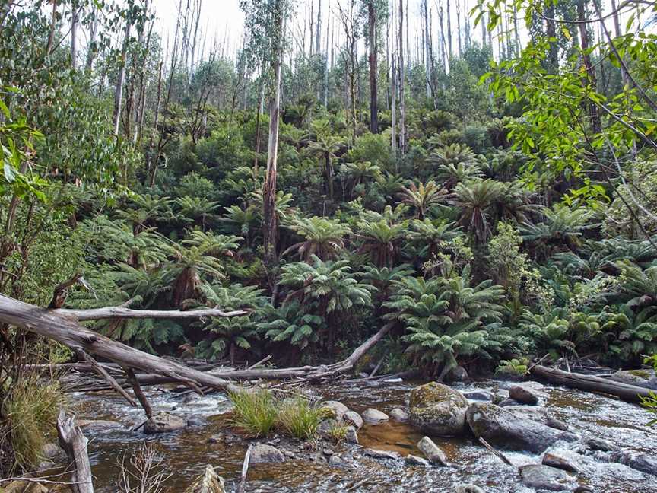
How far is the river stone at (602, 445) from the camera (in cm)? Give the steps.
Edges: (585, 443), (615, 447)
Actual size ≈ 35.1 cm
Apparent size = √((615 - 585)² + (447 - 443)²) = 30 px
Focal length ≈ 410 px
Depth = focal length · actual size / apparent size = 410 · 35.1 / 30 = 479.7 cm
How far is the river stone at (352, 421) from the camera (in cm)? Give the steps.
Edges: (345, 413), (363, 424)
Actual size ≈ 30.8 cm
Apparent size = √((363 - 345)² + (424 - 413)²) = 21 px
Depth = focal length · actual size / apparent size = 410 · 30.8 / 21 = 601.3 cm
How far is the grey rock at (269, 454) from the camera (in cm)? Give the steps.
Edges: (249, 455), (284, 455)
Actual size ≈ 39.1 cm
Apparent size = 284 - 249 = 35 px
Depth = focal length · actual size / apparent size = 410 · 39.1 / 35 = 458.0 cm
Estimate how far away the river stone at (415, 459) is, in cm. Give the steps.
Edges: (405, 457), (429, 464)
Actual size ≈ 28.2 cm
Apparent size = √((429 - 405)² + (464 - 457)²) = 25 px
Depth = focal length · actual size / apparent size = 410 · 28.2 / 25 = 462.5 cm
